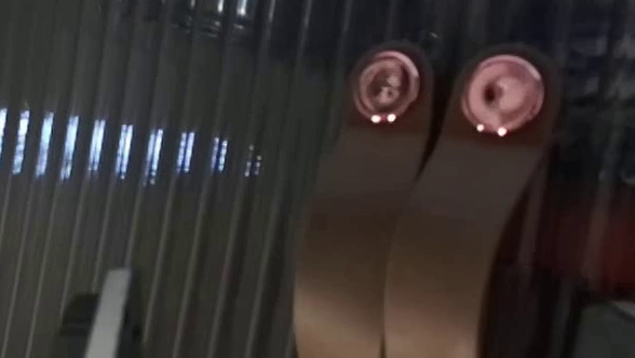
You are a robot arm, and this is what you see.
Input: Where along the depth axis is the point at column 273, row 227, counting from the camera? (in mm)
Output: 189 millimeters
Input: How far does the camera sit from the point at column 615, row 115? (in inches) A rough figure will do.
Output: 6 inches
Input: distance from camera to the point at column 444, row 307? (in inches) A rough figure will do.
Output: 6 inches
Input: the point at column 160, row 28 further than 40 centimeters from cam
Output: nope
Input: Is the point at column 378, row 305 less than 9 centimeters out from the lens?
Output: nope
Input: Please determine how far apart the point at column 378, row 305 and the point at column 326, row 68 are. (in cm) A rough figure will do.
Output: 6 centimeters
